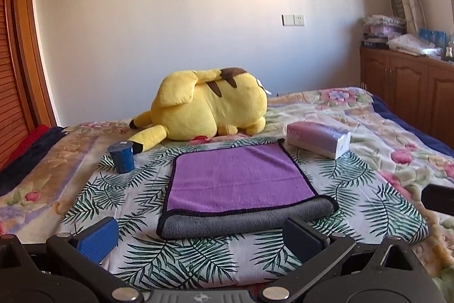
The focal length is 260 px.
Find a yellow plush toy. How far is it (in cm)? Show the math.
Pixel: (195, 104)
Edge pixels: (191, 70), (201, 136)
Size in pixels = √((201 − 191)² + (136 − 70)²) = 67 px
True size ≈ 21.3 cm
Distance = focal length × true size / size in pixels = 260 × 21.3 / 67 = 82.7 cm
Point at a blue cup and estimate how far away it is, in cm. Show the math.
Pixel: (121, 152)
Edge pixels: (119, 141), (121, 173)
Size in pixels = √((121 − 119)² + (173 − 141)²) = 32 px
True size ≈ 7.8 cm
Distance = focal length × true size / size in pixels = 260 × 7.8 / 32 = 63.4 cm
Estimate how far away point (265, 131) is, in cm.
81.6
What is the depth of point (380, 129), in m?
0.71
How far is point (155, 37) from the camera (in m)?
1.59
